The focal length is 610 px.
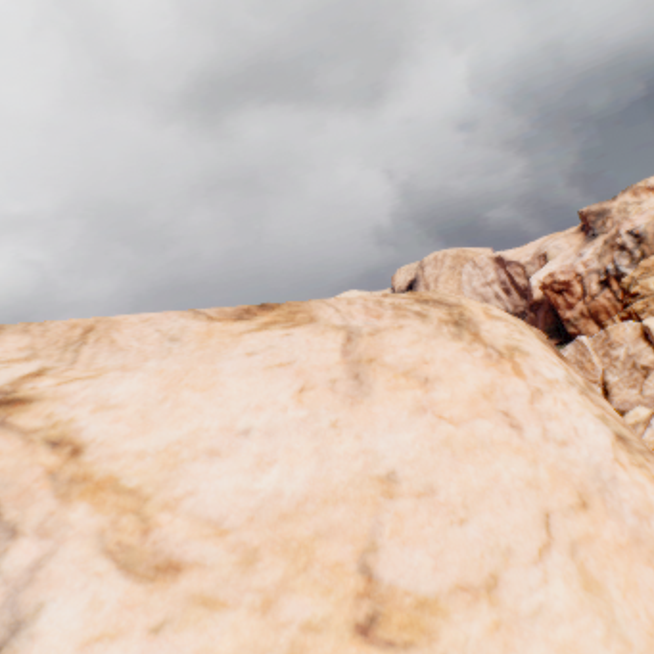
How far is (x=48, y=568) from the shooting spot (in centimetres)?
420

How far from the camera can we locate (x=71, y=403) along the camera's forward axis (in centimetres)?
516

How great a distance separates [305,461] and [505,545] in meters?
1.59

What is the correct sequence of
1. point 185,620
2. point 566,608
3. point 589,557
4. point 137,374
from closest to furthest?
point 185,620
point 566,608
point 589,557
point 137,374

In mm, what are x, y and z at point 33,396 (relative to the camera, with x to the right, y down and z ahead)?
(-2342, 505, 5147)

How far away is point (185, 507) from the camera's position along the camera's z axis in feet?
15.1

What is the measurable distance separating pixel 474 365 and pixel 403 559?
267cm

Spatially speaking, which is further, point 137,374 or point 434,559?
point 137,374

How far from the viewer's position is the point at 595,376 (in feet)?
144

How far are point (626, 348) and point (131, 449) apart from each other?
46.5 metres

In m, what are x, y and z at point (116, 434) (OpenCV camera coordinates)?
(-1.61, 0.78, 4.98)

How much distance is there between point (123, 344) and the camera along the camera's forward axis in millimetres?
6007

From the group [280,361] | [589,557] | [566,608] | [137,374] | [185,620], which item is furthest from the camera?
[280,361]

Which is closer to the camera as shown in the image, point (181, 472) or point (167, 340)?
point (181, 472)

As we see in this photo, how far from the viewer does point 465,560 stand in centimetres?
462

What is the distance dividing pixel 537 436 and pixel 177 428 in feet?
10.6

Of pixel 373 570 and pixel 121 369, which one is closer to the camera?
pixel 373 570

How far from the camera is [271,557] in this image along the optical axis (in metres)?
4.44

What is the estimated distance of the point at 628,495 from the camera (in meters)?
5.47

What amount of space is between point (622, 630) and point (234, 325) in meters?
4.17

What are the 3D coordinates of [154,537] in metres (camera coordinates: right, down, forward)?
(-1.14, 1.35, 4.42)

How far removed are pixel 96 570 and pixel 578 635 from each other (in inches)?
122

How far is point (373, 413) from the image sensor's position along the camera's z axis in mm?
5742
